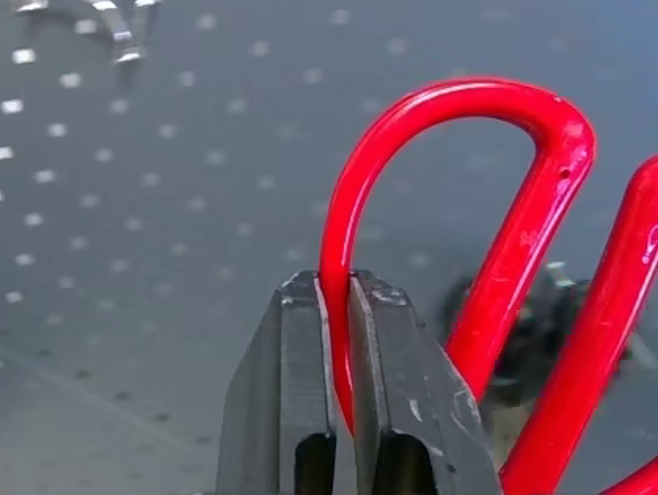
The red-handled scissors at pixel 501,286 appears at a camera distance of 10.6 centimetres.
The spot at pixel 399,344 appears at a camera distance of 9.6 centimetres.
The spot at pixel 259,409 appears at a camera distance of 8.2 centimetres.
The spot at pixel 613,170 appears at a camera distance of 23.8 centimetres.
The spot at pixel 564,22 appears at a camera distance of 22.3 centimetres.
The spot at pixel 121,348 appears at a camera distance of 30.6 centimetres.
